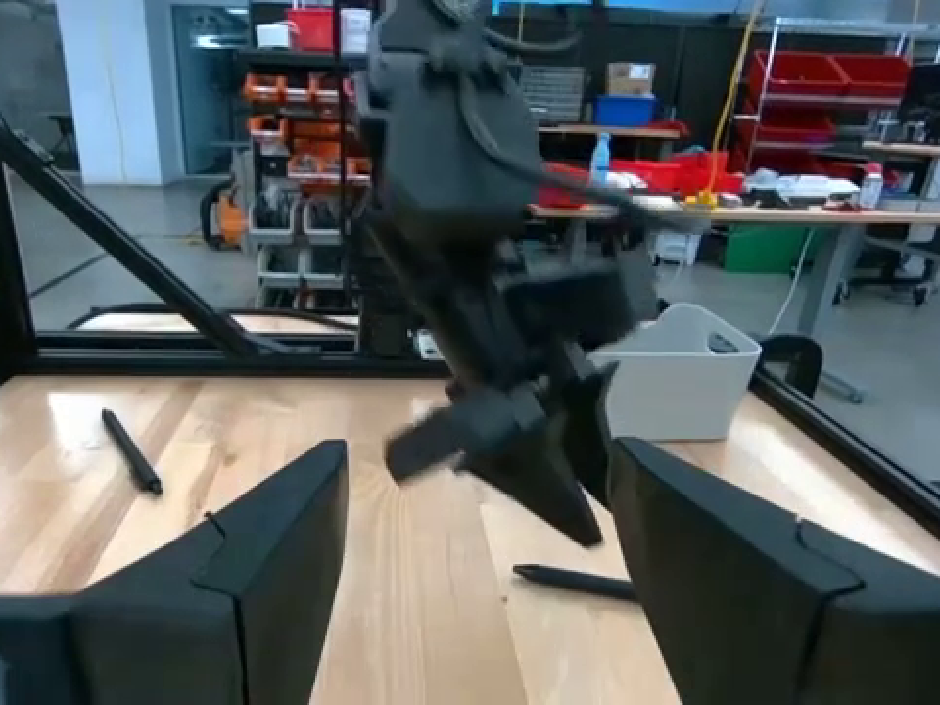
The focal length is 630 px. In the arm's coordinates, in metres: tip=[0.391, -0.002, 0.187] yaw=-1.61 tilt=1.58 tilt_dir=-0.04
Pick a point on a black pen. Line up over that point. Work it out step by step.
Black pen: pixel (141, 470)
Where the gripper would land: below the picture
Offset right in the picture ≈ -0.202 m
Offset up in the picture ≈ 0.298 m
Picture right, in the arm's axes = (cos(yaw), sin(yaw)) = (cos(-1.61), sin(-1.61)) = (-0.039, -0.999)
Picture up, in the arm's axes = (-sin(yaw), cos(yaw)) = (0.999, -0.039)
Move = offset right * picture right + offset up * picture up = -0.202 * (-0.039, -0.999) + 0.298 * (0.999, -0.039) = (0.306, 0.190) m
Target = tip + move = (0.391, -0.002) + (0.306, 0.190) = (0.697, 0.188) m
Length of the move = sqrt(0.306^2 + 0.190^2) = 0.360 m
Lined up before the move (within 0.02 m)? 0.360 >= 0.02, so no
